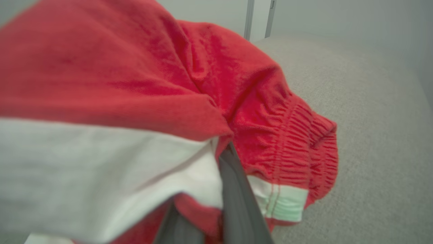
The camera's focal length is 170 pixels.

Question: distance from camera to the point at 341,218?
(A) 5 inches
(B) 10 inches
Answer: A

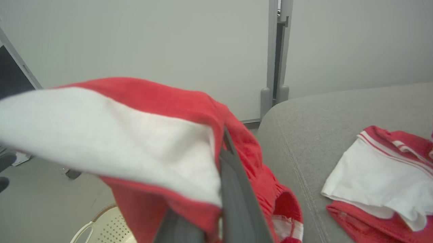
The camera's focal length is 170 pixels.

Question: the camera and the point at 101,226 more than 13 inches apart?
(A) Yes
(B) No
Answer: A

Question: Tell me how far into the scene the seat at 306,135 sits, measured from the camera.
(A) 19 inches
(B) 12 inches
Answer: B

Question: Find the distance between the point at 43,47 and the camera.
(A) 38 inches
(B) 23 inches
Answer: B

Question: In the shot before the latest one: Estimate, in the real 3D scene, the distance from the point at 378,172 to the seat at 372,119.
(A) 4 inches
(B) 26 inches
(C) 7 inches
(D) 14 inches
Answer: A

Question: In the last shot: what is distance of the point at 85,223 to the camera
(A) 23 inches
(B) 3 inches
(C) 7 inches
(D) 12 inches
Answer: A

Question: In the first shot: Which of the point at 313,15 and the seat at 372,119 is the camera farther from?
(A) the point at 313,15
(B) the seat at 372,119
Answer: A

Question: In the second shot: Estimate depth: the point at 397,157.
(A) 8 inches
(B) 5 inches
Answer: A

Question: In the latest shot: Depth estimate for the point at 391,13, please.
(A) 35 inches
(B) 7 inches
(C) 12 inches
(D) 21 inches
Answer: D

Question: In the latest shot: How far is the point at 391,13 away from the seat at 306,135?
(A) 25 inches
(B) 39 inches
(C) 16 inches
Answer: A

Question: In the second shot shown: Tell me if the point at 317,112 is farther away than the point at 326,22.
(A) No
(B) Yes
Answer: A

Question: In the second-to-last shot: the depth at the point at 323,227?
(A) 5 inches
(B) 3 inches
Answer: A

